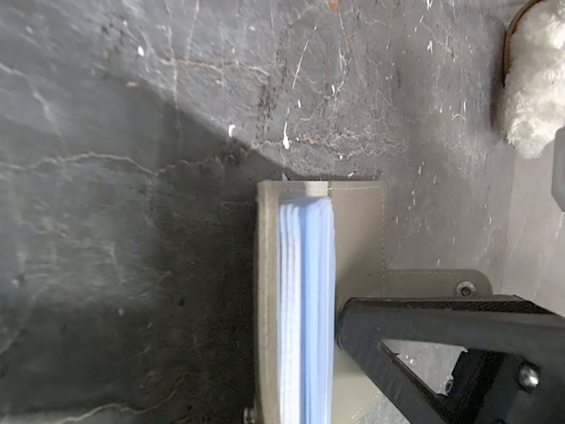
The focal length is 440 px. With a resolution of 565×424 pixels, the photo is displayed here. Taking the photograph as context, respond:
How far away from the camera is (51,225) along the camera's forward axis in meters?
0.082

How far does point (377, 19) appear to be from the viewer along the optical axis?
213mm

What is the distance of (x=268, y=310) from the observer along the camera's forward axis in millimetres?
93

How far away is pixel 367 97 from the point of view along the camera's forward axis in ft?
0.680

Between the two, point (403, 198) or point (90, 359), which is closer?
point (90, 359)

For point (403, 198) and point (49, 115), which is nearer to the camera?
point (49, 115)

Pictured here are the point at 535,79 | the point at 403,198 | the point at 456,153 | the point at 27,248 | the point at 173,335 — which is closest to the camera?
the point at 27,248

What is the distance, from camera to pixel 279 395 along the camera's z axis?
3.55 inches

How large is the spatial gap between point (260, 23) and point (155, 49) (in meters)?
0.044

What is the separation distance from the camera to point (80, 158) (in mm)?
88

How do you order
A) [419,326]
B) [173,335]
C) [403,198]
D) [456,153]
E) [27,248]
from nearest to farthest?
[27,248], [173,335], [419,326], [403,198], [456,153]

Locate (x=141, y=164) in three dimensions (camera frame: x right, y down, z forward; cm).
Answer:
(-3.2, -1.0, 10.0)

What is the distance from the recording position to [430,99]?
0.965 feet

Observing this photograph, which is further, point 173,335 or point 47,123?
point 173,335

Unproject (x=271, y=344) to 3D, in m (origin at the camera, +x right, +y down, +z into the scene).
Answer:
(-0.002, 0.027, 0.092)

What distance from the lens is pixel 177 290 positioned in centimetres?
10.9

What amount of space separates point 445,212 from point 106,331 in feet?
0.990

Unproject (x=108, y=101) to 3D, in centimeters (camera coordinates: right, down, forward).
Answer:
(-3.6, -2.1, 9.3)

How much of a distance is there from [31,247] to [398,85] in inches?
8.16

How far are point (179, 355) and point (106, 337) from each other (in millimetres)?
23

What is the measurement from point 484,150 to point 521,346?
14.80 inches

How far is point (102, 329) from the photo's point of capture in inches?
3.59

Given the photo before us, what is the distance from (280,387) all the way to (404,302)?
0.269 feet
